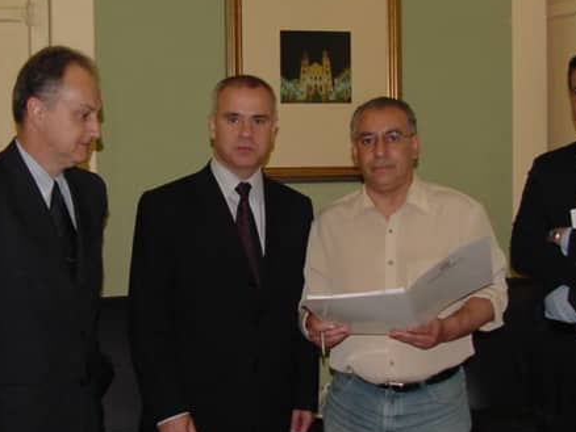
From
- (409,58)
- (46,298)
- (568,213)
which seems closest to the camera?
(46,298)

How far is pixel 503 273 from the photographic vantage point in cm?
207

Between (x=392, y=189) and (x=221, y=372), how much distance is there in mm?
642

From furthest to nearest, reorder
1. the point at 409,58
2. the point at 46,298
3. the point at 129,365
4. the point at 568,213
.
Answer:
1. the point at 409,58
2. the point at 129,365
3. the point at 568,213
4. the point at 46,298

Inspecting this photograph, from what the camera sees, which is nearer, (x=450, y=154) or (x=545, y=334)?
(x=545, y=334)

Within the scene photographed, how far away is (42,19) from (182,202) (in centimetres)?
149

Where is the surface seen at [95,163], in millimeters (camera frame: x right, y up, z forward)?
(-772, 210, 3223)

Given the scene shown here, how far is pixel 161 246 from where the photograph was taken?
2.06m

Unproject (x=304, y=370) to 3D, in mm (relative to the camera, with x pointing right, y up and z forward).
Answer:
(46, -432, 2193)

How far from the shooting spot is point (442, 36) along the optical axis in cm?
349

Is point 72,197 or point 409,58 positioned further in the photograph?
point 409,58

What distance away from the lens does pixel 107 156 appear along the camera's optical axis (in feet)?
10.6

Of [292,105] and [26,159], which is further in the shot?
[292,105]

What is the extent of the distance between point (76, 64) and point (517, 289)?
2019mm

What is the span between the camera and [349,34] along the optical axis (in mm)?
3382

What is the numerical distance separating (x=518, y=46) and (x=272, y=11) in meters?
1.13

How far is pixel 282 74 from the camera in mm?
3323

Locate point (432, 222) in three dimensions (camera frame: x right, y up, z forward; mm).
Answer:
(371, -17, 2025)

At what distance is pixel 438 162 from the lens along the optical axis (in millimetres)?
3519

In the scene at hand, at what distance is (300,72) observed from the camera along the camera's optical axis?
3344mm

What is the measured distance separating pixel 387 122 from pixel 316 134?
1384 millimetres

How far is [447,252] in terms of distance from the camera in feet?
6.59

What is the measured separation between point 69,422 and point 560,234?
1.46m
